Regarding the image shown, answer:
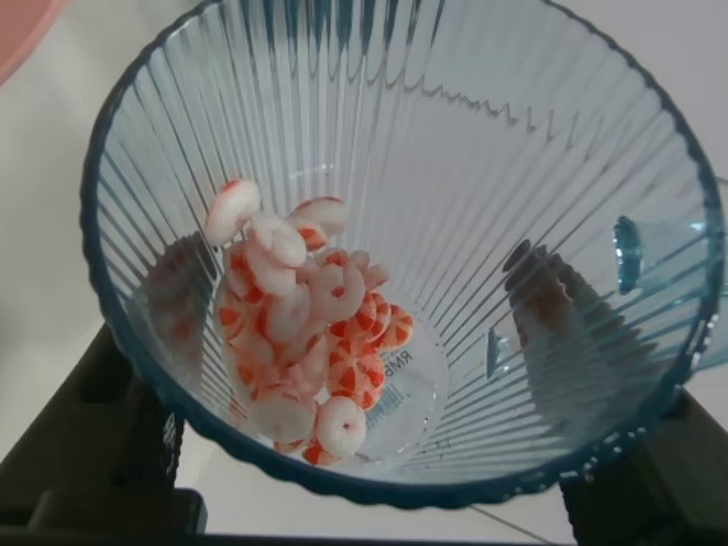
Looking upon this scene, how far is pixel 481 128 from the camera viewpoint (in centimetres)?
12.9

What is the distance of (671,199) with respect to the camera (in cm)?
9.9

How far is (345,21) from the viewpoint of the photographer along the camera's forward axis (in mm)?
117

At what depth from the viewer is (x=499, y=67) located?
120mm

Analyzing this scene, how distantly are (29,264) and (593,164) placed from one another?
0.750ft

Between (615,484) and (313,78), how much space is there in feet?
0.35

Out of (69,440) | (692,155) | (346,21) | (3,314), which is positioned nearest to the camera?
(69,440)

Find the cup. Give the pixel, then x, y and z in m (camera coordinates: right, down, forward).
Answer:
[410,226], at (0.014, -0.014, 0.151)

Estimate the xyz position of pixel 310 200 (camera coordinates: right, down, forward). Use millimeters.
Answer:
(-16, -21, 146)

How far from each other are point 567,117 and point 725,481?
0.08 meters

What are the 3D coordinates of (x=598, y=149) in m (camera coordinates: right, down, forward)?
(0.051, -0.027, 0.113)

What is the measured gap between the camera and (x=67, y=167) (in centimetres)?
21.3

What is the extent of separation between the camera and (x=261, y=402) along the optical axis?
12.4 cm

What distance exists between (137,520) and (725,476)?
8.1cm

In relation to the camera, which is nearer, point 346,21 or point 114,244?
point 114,244

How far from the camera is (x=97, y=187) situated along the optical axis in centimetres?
7.4

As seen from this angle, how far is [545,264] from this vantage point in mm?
123
